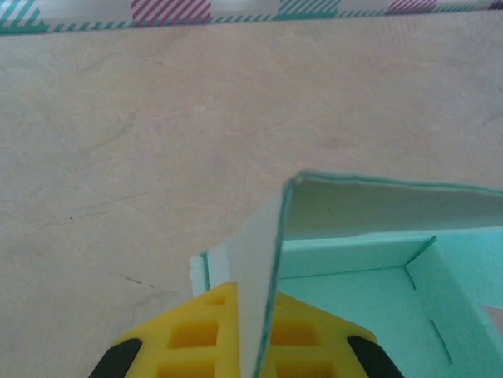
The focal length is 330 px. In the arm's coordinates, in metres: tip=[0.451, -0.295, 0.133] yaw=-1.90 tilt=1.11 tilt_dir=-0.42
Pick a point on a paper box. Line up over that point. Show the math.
Paper box: pixel (405, 259)
Spot straight below the gripper: (206, 361)
Error right in the image ≈ 0.120 m
Error up in the image ≈ 0.055 m
Image right, in the arm's axes = (cos(yaw), sin(yaw)) = (cos(-1.90), sin(-1.90)) = (-0.323, -0.946)
Image up, in the arm's axes = (-sin(yaw), cos(yaw)) = (0.946, -0.323)
Move = error right · image right + error up · image up = 0.120 · (-0.323, -0.946) + 0.055 · (0.946, -0.323) = (0.013, -0.131) m
Goal = tip + move = (0.451, -0.295) + (0.013, -0.131) = (0.464, -0.426) m
Distance to move = √(0.013² + (-0.131)²) = 0.132 m
Lined up before the move (within 0.02 m)? 0.132 ≥ 0.02, so no
